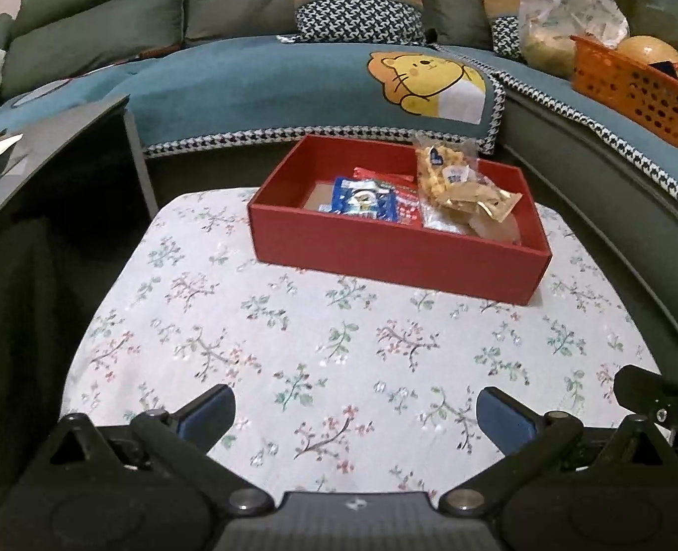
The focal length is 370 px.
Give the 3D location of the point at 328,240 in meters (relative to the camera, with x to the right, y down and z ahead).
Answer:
(-0.010, -0.032, 0.343)

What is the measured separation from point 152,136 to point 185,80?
0.386ft

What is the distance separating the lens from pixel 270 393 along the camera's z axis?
279mm

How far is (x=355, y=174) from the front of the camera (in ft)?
1.579

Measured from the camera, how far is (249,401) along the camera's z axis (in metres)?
0.273

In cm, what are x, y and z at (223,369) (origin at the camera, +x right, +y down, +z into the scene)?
(-9.7, 7.7, 29.3)

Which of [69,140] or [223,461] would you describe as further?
[69,140]

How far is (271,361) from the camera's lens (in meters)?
0.299

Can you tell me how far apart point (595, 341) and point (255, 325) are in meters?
0.339

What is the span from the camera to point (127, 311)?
1.100 feet

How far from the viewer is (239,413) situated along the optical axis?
26.5 centimetres

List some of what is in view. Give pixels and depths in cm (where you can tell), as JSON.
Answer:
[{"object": "dark side table", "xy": [30, 157]}, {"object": "floral-cloth table", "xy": [303, 356], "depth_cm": 30.4}, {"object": "gold packet", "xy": [482, 199], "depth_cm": 34.4}, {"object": "red box", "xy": [392, 251], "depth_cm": 33.6}]

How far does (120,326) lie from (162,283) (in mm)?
67

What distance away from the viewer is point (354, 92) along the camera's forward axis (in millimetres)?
601

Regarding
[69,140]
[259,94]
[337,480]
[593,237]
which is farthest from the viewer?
[259,94]

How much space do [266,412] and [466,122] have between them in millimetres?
633

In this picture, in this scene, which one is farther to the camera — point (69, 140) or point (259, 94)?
point (259, 94)

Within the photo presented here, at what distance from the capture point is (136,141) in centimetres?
57.2
